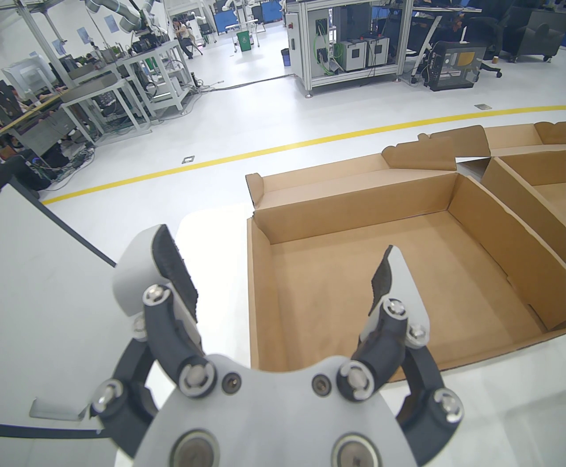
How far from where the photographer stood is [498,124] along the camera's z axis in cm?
166.4

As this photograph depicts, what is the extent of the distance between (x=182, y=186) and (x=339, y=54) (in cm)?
242.5

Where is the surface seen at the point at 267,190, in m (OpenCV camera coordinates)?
(-0.020, -0.113, 0.523)

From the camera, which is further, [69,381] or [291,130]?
[291,130]

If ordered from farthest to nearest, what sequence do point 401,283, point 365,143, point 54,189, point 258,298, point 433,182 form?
point 54,189
point 365,143
point 433,182
point 258,298
point 401,283

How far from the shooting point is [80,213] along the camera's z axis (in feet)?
6.34

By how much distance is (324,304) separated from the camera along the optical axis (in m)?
0.27

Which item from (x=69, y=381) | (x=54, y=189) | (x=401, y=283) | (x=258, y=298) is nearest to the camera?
(x=401, y=283)

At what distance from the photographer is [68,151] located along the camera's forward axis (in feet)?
10.37

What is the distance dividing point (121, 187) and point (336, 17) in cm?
317.8

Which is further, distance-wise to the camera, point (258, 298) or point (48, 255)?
point (48, 255)

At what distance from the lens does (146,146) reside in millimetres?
2623

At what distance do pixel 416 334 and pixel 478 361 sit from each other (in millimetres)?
222

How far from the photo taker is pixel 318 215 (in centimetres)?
32.9

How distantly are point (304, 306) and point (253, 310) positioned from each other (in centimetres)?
8.9

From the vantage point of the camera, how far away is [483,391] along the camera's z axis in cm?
18.5

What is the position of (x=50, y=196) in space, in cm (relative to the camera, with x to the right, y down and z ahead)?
(-268.3, -47.3, 234.2)

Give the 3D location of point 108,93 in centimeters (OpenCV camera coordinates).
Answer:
(-272.1, -233.1, 322.4)

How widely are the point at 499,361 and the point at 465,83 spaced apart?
10.983 ft

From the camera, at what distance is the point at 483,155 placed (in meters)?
0.32

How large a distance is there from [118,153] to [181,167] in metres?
1.35

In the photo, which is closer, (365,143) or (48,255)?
(48,255)

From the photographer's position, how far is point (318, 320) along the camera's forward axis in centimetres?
25.9
